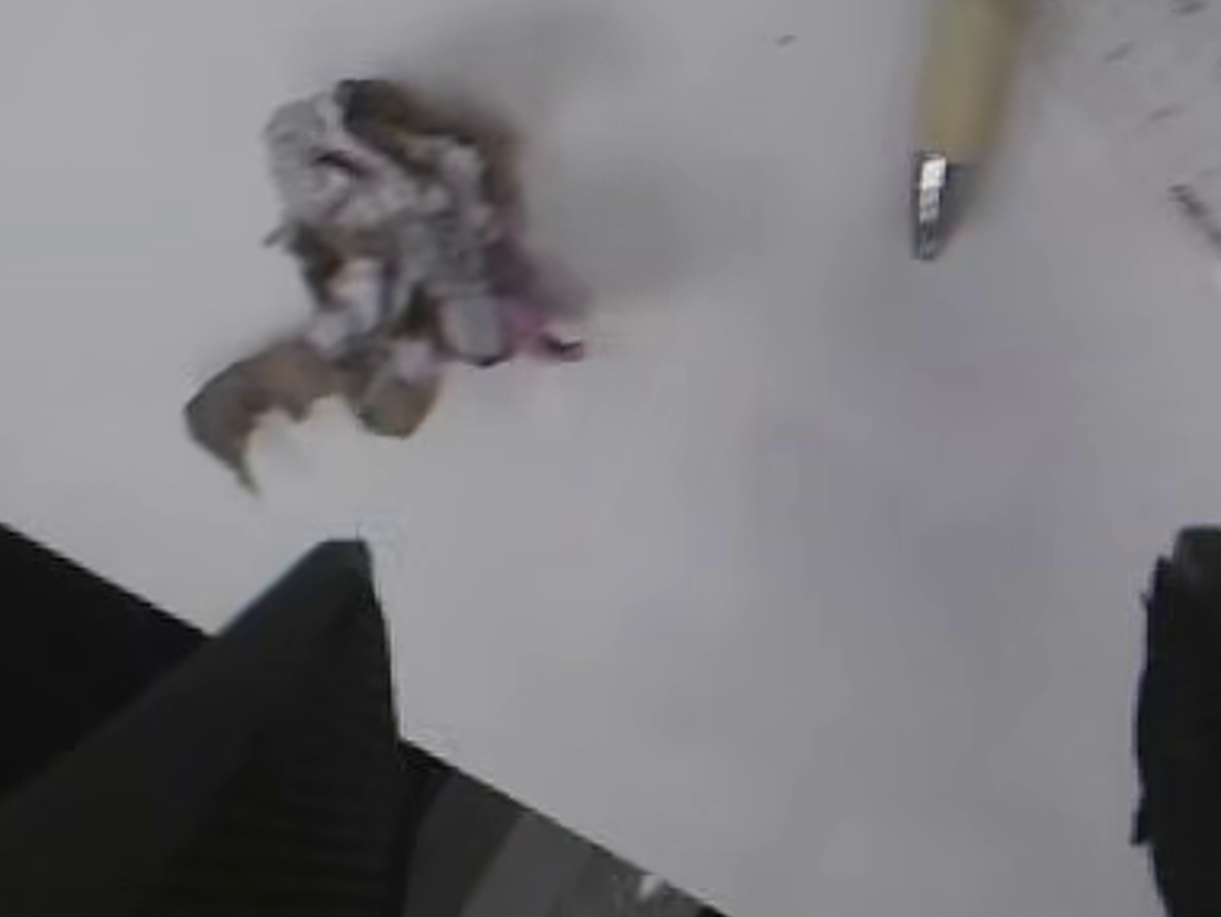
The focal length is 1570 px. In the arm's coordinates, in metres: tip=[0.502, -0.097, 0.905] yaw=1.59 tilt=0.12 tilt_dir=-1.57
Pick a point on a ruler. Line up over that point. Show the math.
Ruler: at (1168, 40)
Where the gripper would land: (839, 107)
Error right in the picture ~ 0.042 m
Error up in the picture ~ 0.015 m
Picture right, in the arm's axes = (cos(yaw), sin(yaw)) = (cos(1.59), sin(1.59)) = (-0.019, 1.000)
Picture up, in the arm's axes = (-sin(yaw), cos(yaw)) = (-1.000, -0.019)
Move = error right * picture right + error up * picture up = 0.042 * (-0.019, 1.000) + 0.015 * (-1.000, -0.019) = (-0.016, 0.042) m
Goal = tip + move = (0.502, -0.097) + (-0.016, 0.042) = (0.486, -0.055) m
Length of the move = sqrt((-0.016)**2 + 0.042**2) = 0.045 m
Lined up to begin with (within 0.02 m)? 0.045 >= 0.02, so no
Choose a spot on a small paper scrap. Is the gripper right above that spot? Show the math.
Small paper scrap: at (398, 190)
Where the gripper would land: (839, 107)
Error right in the picture ~ -0.058 m
Error up in the picture ~ -0.008 m
Picture right, in the arm's axes = (cos(yaw), sin(yaw)) = (cos(1.59), sin(1.59)) = (-0.019, 1.000)
Picture up, in the arm's axes = (-sin(yaw), cos(yaw)) = (-1.000, -0.019)
Move = error right * picture right + error up * picture up = -0.058 * (-0.019, 1.000) + (-0.008) * (-1.000, -0.019) = (0.009, -0.058) m
Goal = tip + move = (0.502, -0.097) + (0.009, -0.058) = (0.511, -0.155) m
Length of the move = sqrt(0.009**2 + (-0.058)**2) = 0.059 m
Lined up (within 0.02 m)? 0.059 >= 0.02, so no
